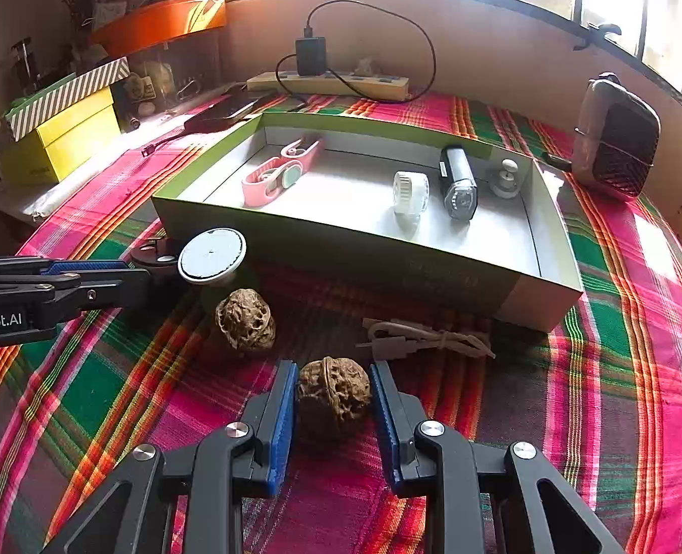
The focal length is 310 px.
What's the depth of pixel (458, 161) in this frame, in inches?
Close to 7.8 in.
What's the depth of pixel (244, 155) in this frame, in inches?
Close to 9.5 in.
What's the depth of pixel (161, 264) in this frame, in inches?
Close to 5.5 in.
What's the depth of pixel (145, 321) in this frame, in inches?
Close to 5.6 in.
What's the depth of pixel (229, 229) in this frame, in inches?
Close to 5.6 in.
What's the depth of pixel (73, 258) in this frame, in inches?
Close to 7.1 in.
